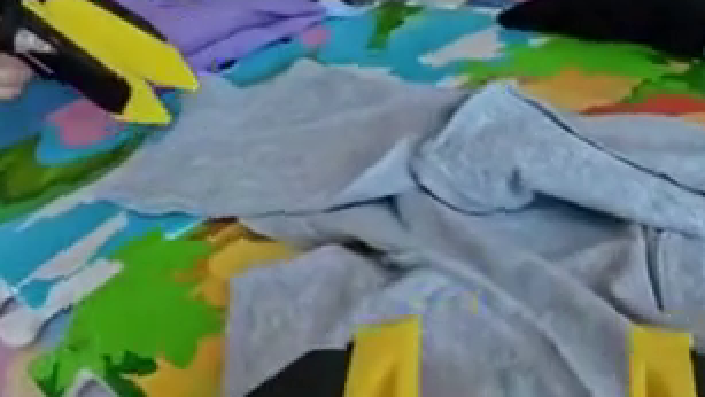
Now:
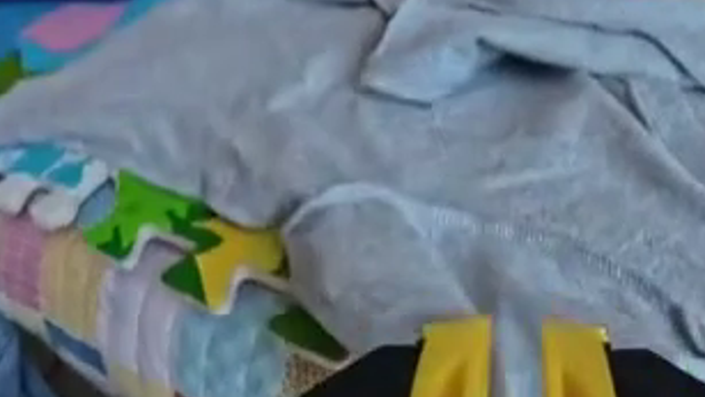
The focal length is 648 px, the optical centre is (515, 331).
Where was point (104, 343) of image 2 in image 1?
out of view
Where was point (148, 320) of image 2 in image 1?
out of view
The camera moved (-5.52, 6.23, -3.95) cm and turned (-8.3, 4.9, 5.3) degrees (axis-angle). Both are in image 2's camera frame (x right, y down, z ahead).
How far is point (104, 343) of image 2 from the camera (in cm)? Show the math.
In image 1: out of view, so can't triangulate
Depth: about 37.4 cm
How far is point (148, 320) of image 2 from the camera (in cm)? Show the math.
In image 1: out of view, so can't triangulate
Depth: about 34.9 cm
